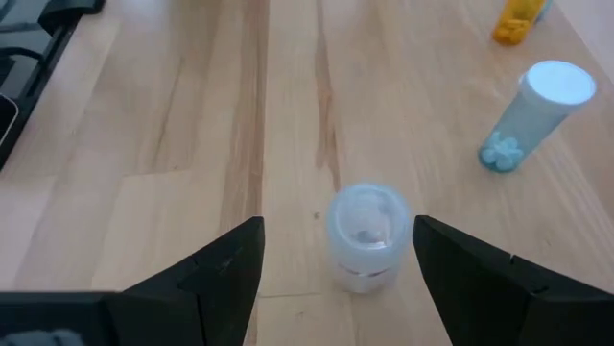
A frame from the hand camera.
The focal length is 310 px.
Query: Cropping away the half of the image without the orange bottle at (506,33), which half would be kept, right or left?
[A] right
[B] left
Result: A
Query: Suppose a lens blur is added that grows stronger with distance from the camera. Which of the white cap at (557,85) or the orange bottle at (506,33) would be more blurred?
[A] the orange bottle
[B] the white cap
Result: A
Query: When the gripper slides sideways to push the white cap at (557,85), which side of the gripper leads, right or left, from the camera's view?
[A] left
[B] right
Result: B
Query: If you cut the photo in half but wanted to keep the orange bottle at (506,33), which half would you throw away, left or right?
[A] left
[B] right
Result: A
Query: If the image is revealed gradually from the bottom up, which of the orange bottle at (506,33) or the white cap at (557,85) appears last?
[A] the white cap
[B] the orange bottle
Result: B
